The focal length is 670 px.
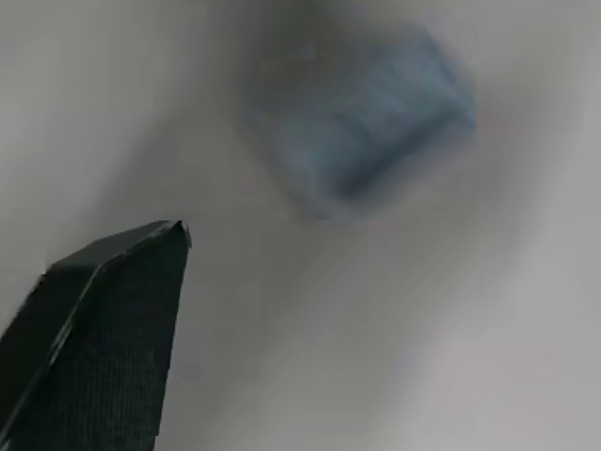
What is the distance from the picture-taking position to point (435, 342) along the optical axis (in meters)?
0.15

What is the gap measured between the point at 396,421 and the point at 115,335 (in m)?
0.08

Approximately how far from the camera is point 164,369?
0.309ft

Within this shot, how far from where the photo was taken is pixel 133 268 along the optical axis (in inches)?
3.25

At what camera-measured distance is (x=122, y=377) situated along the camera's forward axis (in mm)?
78

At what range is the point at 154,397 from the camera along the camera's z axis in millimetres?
89

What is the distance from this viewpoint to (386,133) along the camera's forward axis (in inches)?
5.41

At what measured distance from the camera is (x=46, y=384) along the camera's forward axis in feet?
0.21

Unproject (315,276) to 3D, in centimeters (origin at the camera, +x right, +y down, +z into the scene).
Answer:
(0.4, 1.1, 14.8)

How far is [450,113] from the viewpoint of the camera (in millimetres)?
140

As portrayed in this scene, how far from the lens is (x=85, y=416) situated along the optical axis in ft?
0.23

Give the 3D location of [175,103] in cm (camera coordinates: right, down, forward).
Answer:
(-2.8, -2.8, 15.6)

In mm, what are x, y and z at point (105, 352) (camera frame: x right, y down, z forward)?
(-21, 14, 74)
